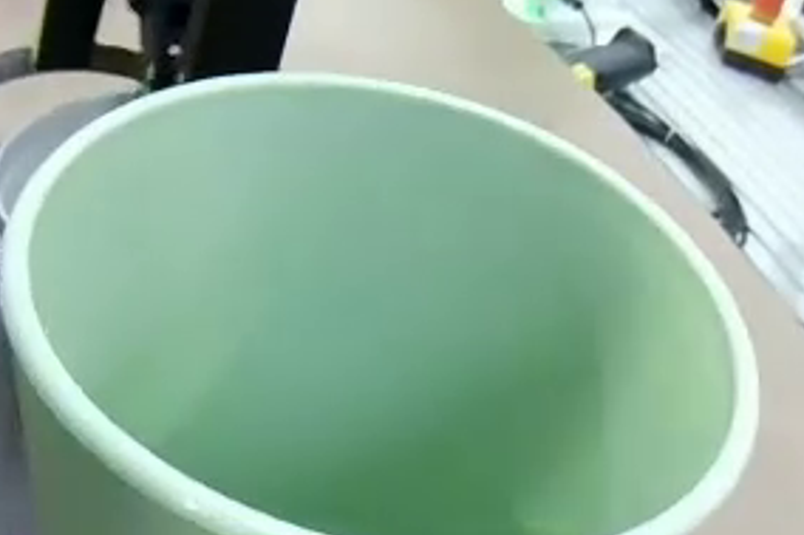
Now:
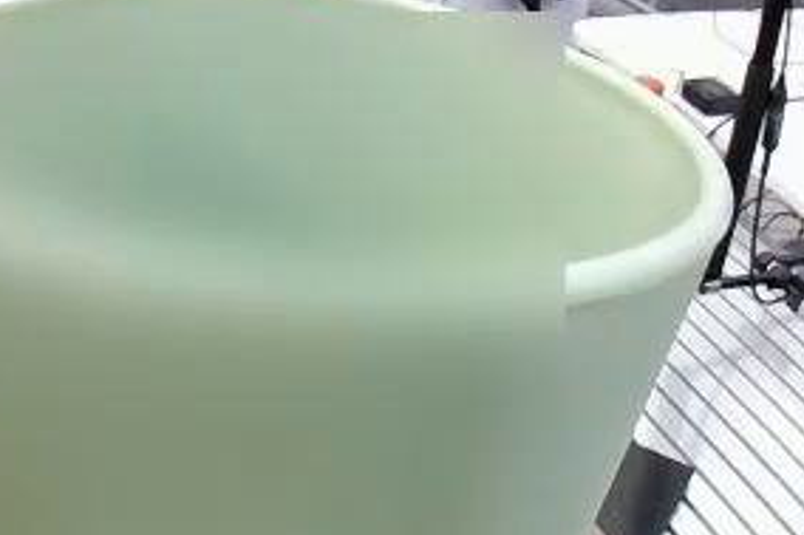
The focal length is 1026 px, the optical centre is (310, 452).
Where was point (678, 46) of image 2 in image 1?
out of view
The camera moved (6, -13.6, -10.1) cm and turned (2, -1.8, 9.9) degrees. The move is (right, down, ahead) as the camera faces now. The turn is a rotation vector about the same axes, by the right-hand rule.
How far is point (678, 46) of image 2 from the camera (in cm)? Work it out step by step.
Same point in image 1: out of view, so can't triangulate
Depth by eye ≈ 122.8 cm
